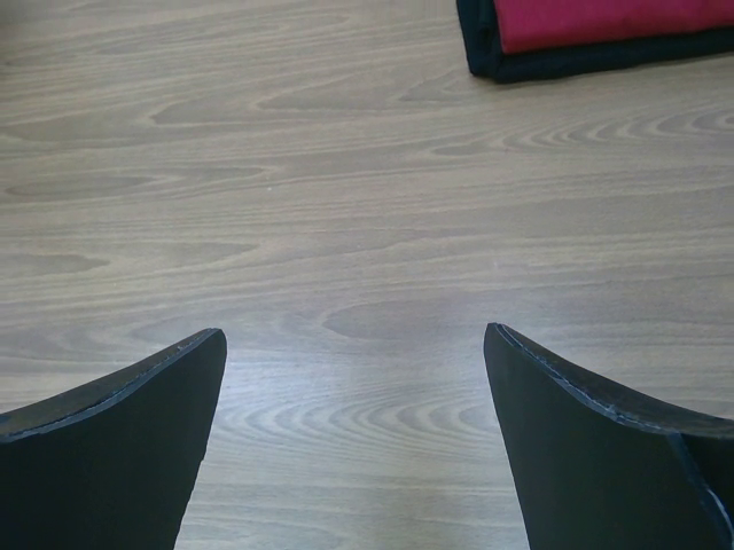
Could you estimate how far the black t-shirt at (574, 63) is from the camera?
0.36 m
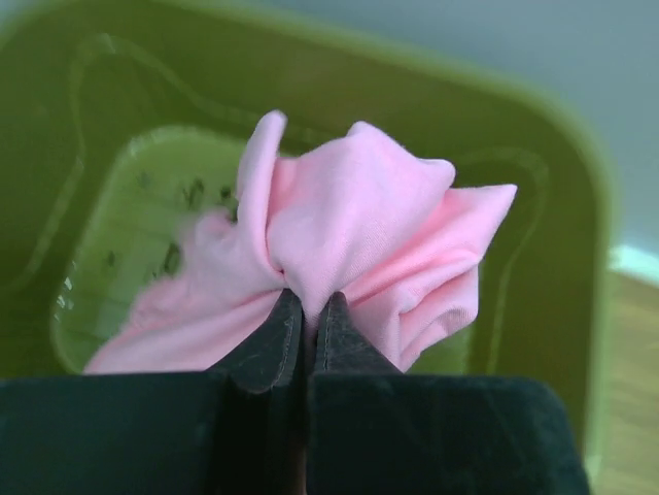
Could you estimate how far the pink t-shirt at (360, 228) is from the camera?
0.13 m
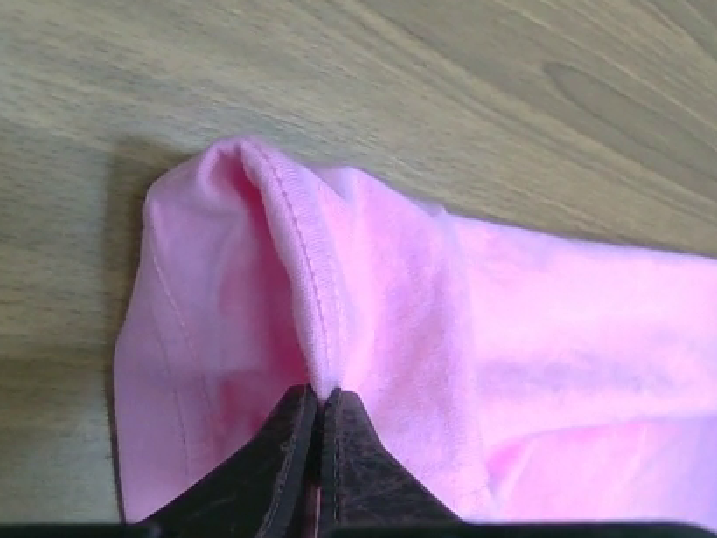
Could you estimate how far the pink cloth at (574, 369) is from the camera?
0.24 m
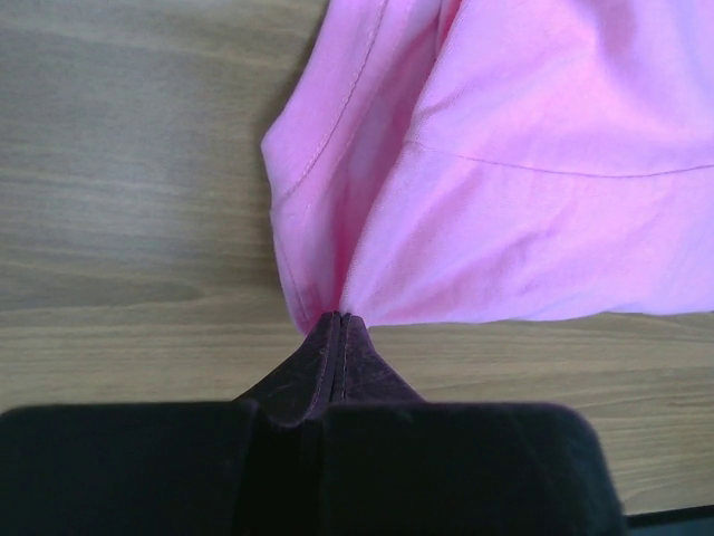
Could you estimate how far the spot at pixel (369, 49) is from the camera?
0.14 m
